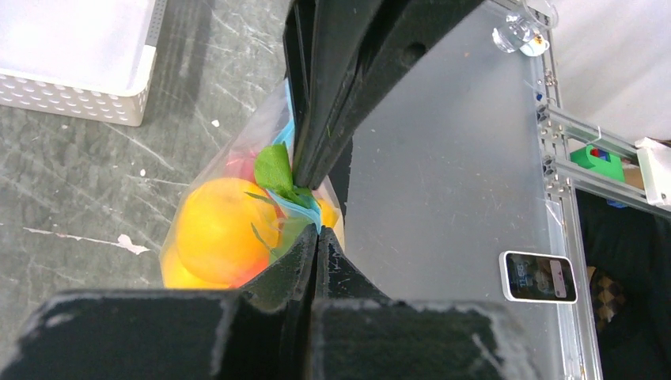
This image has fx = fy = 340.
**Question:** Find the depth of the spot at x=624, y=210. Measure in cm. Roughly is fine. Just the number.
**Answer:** 79

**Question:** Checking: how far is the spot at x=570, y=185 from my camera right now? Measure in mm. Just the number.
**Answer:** 651

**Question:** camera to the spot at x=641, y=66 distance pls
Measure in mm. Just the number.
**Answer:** 1212

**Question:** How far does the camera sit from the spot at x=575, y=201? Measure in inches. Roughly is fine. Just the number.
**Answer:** 26

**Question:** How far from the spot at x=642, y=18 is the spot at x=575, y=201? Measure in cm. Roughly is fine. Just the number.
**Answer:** 82

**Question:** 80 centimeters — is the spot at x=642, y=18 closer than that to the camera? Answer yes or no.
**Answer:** no

